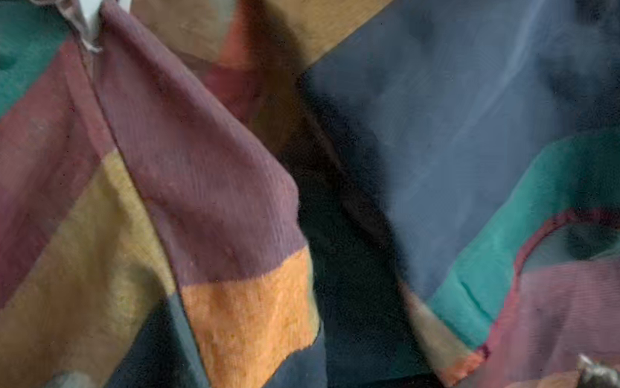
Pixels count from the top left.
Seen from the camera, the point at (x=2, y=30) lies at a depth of 4.9 inches.
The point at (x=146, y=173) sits 4.7 inches from the camera.
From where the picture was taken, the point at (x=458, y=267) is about 7.0 inches away.
